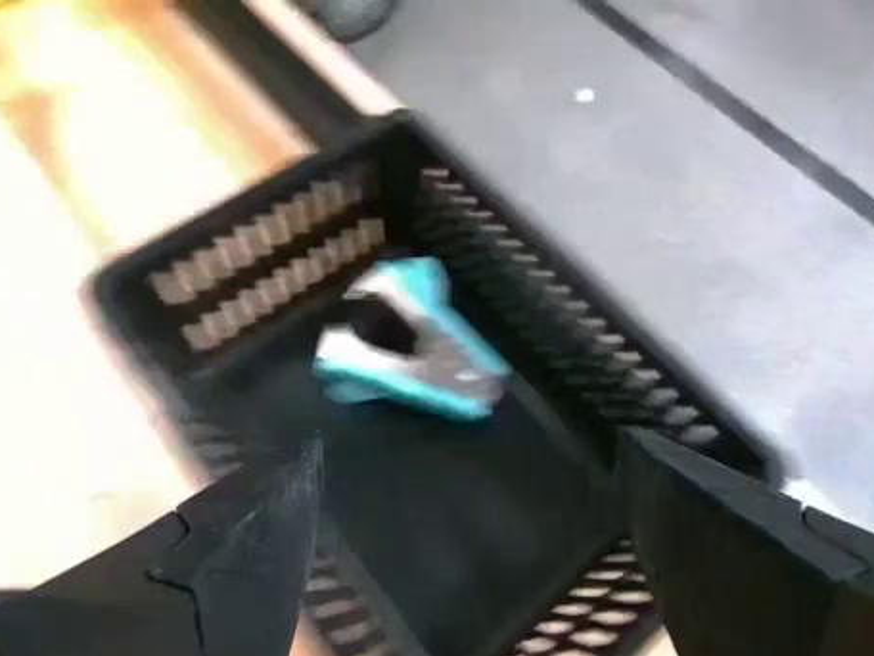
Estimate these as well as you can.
Only counting the approach direction, the light-blue stapler remover seen at 405,363 is forward of the fingertip plane by 8.3 cm.
The left-right offset of the light-blue stapler remover seen at 405,363 with respect to the end effector is 1.5 cm to the left.
